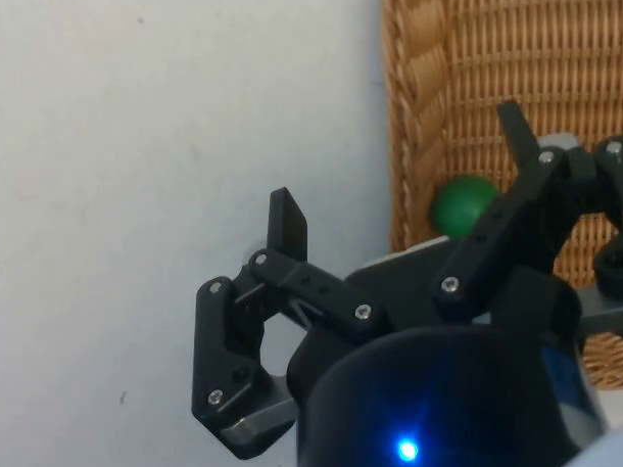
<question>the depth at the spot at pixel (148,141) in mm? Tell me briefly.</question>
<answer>Somewhere near 414 mm.</answer>
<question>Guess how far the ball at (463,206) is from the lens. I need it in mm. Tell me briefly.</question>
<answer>It's about 375 mm away.</answer>
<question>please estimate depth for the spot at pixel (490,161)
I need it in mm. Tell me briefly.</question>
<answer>Roughly 390 mm from the viewpoint.</answer>
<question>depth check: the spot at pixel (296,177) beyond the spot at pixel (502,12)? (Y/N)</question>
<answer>Y.</answer>
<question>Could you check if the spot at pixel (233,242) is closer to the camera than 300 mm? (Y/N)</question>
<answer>N.</answer>
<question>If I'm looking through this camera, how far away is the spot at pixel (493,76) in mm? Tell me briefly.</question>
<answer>I'd say 361 mm.</answer>
